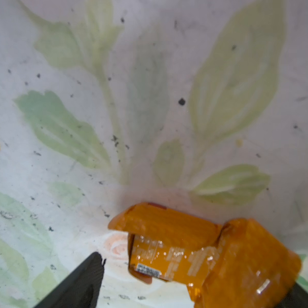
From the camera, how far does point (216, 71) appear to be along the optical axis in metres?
0.067

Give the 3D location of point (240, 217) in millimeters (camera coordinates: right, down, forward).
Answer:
(47, 33, 86)

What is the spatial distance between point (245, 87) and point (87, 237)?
12.5 cm

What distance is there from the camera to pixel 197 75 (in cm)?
7.0

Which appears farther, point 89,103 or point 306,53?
point 89,103

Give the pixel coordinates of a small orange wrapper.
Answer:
[202, 248]

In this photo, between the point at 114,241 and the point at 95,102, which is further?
the point at 114,241

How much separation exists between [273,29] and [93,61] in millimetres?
71

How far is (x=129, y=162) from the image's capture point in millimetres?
93

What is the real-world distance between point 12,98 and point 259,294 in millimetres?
141

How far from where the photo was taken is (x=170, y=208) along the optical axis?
3.78 inches

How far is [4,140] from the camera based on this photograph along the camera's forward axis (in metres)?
0.109

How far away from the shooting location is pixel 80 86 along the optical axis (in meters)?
0.086

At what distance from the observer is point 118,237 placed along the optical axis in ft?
0.376

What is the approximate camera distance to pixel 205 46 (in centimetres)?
6.6

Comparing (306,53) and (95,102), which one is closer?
(306,53)

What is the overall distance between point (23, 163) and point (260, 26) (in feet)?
0.438

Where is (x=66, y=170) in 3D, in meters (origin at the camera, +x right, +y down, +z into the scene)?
(-0.048, 0.009, 0.106)
